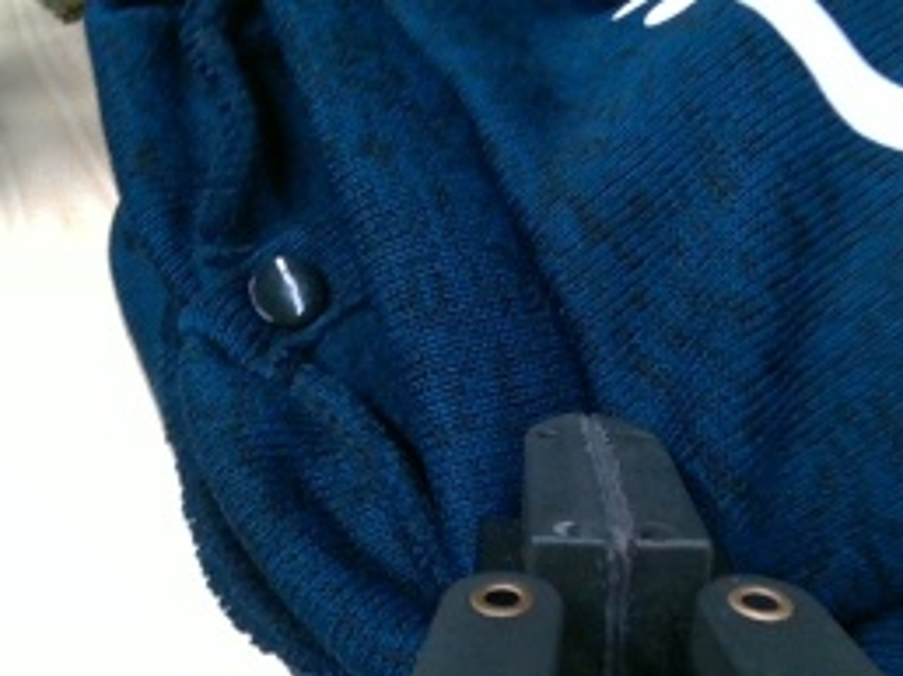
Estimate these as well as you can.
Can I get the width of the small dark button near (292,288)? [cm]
1.5
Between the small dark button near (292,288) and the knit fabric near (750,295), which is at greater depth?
small dark button
